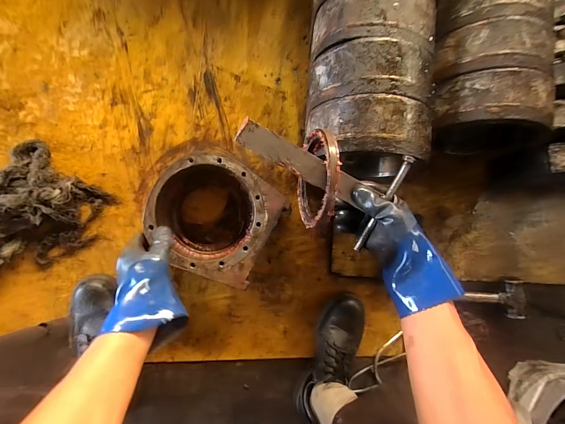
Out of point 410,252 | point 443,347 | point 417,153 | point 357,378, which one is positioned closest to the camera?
point 443,347

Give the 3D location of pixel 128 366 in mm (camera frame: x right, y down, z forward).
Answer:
(-176, 177, 335)

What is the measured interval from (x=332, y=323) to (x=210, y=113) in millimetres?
525

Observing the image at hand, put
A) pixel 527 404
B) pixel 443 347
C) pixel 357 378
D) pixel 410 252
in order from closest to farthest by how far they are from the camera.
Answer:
pixel 443 347, pixel 410 252, pixel 527 404, pixel 357 378

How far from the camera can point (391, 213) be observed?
0.391 metres

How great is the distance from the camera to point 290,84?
677mm

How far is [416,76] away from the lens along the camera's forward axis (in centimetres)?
46.9

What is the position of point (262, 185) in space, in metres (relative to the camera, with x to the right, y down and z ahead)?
(-0.038, -0.049, 0.557)

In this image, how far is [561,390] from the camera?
0.561 metres

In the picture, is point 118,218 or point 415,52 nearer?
point 415,52

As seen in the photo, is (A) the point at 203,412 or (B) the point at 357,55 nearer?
(B) the point at 357,55

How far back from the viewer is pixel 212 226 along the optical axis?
64.0 centimetres

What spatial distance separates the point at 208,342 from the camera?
62.0 cm

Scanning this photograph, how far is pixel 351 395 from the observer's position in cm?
53.3

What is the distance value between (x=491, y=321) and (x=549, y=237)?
0.270m

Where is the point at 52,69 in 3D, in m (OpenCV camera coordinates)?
(-0.460, -0.285, 0.587)

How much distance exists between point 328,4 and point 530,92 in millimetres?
367

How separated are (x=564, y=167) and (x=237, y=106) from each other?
0.667 m

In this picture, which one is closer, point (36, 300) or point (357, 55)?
point (357, 55)

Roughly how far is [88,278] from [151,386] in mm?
250

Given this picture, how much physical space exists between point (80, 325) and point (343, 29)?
27.29 inches

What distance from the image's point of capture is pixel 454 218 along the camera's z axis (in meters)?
0.723

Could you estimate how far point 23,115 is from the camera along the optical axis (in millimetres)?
579
